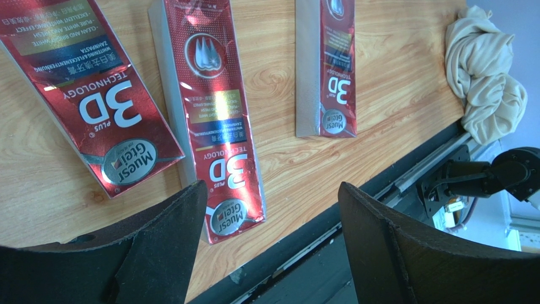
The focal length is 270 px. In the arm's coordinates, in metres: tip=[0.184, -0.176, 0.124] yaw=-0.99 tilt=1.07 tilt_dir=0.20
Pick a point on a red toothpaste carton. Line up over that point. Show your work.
Red toothpaste carton: at (60, 43)
Going straight down, the gripper lands at: (215, 184)
Offset right in the image: about -0.103 m
Offset up in the image: about 0.084 m
Image right, in the arm's axes = (cos(yaw), sin(yaw)) = (cos(-0.99), sin(-0.99)) = (0.549, -0.836)
Image up, in the arm's axes = (-sin(yaw), cos(yaw)) = (0.836, 0.549)
Move = offset right * image right + offset up * image up = -0.103 * (0.549, -0.836) + 0.084 * (0.836, 0.549) = (0.014, 0.132) m
Target = tip + move = (0.184, -0.176) + (0.014, 0.132) = (0.198, -0.044) m
Length of the move = sqrt(0.014^2 + 0.132^2) = 0.133 m
Lined up to begin with (within 0.02 m)? 0.133 >= 0.02, so no
